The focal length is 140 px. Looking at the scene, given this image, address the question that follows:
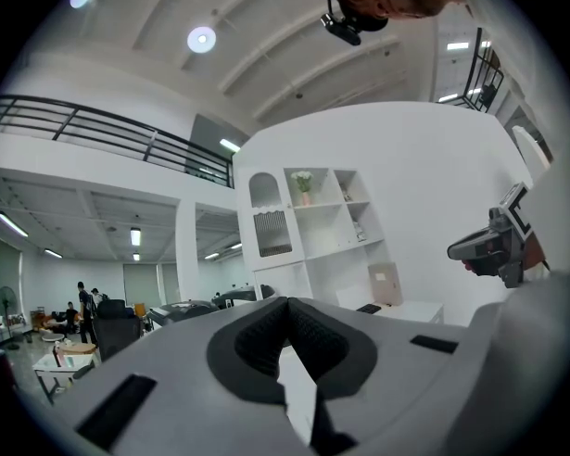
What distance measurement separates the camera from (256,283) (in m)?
0.693

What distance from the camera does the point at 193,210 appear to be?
1781 millimetres

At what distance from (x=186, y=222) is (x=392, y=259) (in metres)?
2.305

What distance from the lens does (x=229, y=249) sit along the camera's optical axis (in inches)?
199.47

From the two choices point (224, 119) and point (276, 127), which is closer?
point (276, 127)

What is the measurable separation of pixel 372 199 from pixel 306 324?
125.0 centimetres

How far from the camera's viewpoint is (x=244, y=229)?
0.744 meters

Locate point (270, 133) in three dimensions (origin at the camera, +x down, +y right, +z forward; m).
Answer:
(-1.655, -0.257, 2.151)

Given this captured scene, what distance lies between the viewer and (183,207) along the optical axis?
1674 mm

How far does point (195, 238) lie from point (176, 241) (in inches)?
11.04

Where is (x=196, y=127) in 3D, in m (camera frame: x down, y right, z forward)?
(-2.608, -2.274, 2.796)

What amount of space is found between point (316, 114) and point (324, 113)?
0.140 meters

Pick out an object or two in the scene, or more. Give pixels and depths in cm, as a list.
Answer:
- cabinet door [272,234]: 77.5 cm

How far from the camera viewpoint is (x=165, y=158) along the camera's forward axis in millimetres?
1685

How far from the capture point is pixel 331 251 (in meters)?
0.842

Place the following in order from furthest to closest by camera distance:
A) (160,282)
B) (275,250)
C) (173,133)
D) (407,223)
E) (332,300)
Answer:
(160,282) → (173,133) → (332,300) → (407,223) → (275,250)

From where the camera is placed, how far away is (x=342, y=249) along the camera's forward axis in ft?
2.786

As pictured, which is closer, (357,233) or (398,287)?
(398,287)
